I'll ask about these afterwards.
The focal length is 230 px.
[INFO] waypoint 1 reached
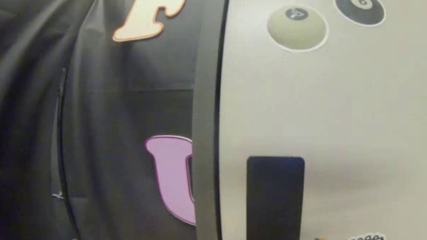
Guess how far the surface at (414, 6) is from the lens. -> That's 14.3 cm.
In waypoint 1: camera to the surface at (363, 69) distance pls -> 14.7 cm, roughly.
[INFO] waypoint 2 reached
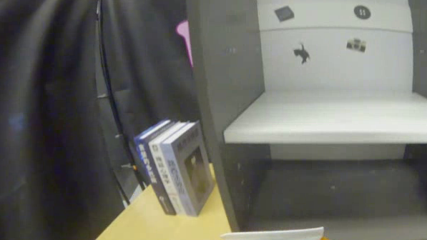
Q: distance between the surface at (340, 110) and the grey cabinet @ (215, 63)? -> That's roughly 20.1 cm.
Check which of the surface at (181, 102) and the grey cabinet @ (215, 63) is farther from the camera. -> the surface at (181, 102)
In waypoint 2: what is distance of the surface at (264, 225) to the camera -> It's about 35.2 cm away.
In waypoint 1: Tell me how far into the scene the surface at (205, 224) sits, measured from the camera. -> Maybe 15.3 cm.
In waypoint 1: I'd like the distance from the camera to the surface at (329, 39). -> That's 15.5 cm.
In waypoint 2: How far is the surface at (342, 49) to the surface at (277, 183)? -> Close to 37.1 cm.
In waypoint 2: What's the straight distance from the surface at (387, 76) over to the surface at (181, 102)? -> 62.9 cm
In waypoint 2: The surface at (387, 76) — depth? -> The depth is 40.7 cm.
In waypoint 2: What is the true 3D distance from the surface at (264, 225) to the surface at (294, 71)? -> My estimate is 37.4 cm.
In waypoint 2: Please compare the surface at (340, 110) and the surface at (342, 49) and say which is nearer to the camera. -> It looks like the surface at (340, 110) is nearer.
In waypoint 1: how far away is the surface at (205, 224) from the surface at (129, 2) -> Around 90.3 cm.
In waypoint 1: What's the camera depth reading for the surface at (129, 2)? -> It's 74.4 cm away.
